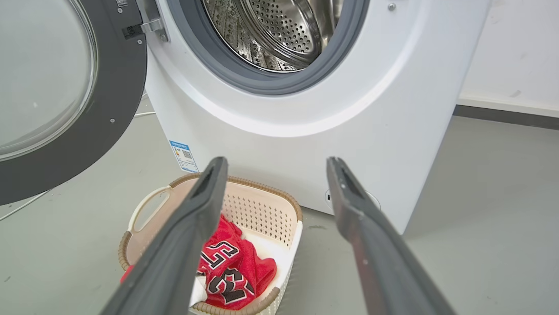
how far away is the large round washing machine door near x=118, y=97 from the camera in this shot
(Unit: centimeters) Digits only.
45.5
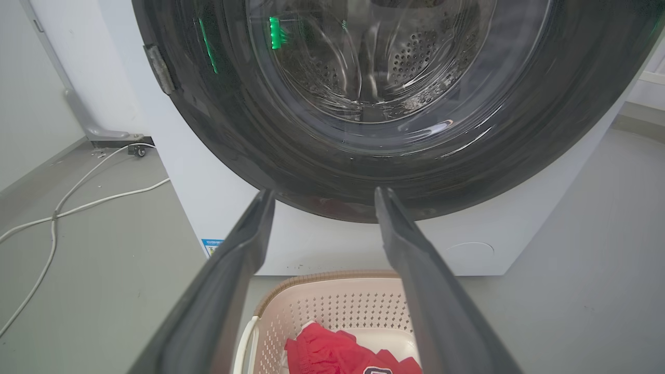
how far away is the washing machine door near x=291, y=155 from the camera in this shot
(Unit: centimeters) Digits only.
31.6
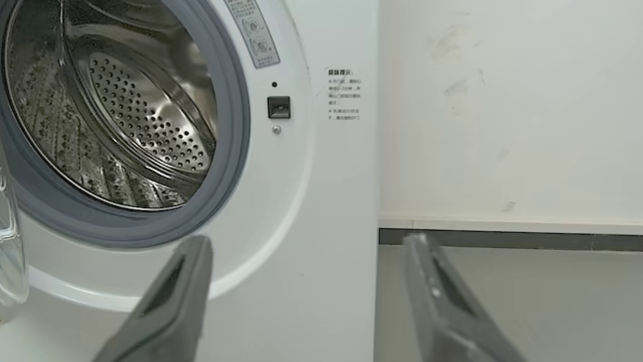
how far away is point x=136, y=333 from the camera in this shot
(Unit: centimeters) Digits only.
8.2
